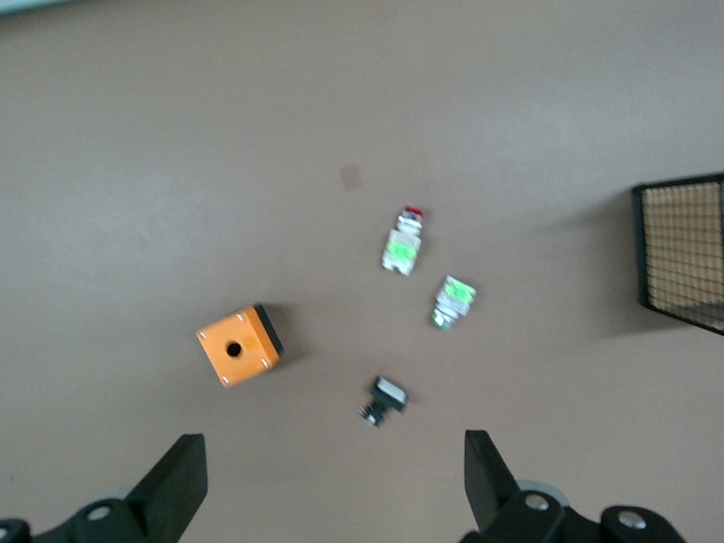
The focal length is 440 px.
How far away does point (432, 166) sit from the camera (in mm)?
562

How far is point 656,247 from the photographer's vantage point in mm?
531

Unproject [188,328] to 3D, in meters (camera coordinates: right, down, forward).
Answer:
(-0.250, 0.074, 0.617)

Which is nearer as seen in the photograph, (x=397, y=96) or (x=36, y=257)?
(x=397, y=96)

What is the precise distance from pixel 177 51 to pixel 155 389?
1.530ft

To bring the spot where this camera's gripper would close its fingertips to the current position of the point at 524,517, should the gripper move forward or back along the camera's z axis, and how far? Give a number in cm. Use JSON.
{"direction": "back", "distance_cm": 6.5}

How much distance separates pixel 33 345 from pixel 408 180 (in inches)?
23.37

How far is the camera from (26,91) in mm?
586

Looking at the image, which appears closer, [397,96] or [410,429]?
[397,96]

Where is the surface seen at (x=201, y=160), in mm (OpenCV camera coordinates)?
(-218, -155, 582)

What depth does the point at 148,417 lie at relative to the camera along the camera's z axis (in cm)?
64.2

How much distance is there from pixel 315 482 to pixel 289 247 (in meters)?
0.34

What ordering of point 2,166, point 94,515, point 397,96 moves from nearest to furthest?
point 94,515
point 397,96
point 2,166

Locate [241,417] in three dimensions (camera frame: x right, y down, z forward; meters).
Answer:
(-0.179, 0.205, 0.631)

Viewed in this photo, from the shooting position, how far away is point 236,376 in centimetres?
55.4

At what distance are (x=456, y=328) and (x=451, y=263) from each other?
89 millimetres

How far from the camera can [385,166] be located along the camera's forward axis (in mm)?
566

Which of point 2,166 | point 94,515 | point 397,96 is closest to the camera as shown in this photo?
point 94,515

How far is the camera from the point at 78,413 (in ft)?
2.13

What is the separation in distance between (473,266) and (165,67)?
1.573ft

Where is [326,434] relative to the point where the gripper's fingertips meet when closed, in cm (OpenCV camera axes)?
(-4.6, 16.4, 46.1)

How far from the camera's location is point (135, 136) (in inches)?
22.98

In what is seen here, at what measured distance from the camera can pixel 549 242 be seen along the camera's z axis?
56.5 cm

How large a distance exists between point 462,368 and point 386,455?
0.549 ft

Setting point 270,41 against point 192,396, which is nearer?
point 270,41

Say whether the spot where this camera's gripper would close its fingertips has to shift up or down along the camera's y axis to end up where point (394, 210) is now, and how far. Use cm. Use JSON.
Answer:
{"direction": "up", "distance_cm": 14.8}

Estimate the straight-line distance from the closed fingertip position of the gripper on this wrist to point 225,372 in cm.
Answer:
42.9
